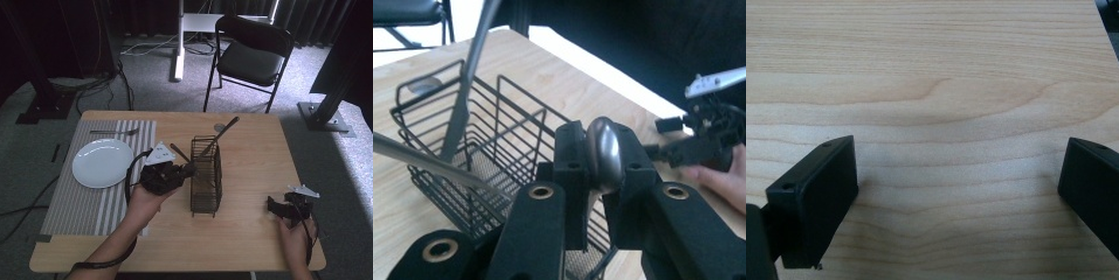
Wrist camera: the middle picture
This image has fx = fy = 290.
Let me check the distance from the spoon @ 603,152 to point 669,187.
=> About 19 mm.
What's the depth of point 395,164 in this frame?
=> About 346 mm.
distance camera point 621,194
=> About 80 mm.
